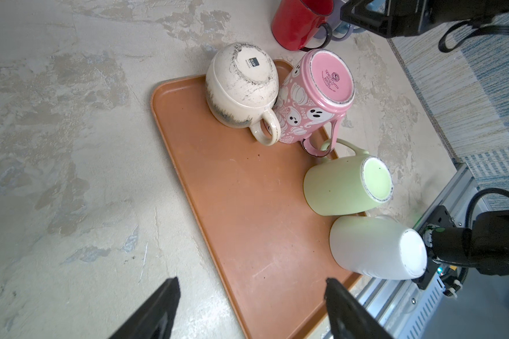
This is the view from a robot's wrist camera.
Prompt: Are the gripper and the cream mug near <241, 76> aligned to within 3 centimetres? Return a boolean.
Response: false

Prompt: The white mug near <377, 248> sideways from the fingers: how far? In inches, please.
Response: 6.6 inches right

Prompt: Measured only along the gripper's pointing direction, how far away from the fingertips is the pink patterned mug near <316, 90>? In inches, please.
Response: about 6.9 inches

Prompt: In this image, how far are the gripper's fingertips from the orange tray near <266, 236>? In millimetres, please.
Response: about 199 millimetres

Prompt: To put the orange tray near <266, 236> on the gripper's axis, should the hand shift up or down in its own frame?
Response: down

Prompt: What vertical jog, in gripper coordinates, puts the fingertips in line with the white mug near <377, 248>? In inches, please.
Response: 4.9 inches down

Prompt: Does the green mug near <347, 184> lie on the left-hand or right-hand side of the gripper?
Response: right

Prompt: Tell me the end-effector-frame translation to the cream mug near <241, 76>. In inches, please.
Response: 0.4 inches left / 2.7 inches up / 7.2 inches forward

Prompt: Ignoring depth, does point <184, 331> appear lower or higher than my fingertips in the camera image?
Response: lower

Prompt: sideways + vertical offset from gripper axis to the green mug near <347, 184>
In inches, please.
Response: 5.0 inches right / 2.1 inches down

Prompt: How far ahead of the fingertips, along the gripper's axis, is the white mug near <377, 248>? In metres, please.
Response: about 0.116 metres

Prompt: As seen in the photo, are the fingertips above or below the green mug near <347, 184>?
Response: below

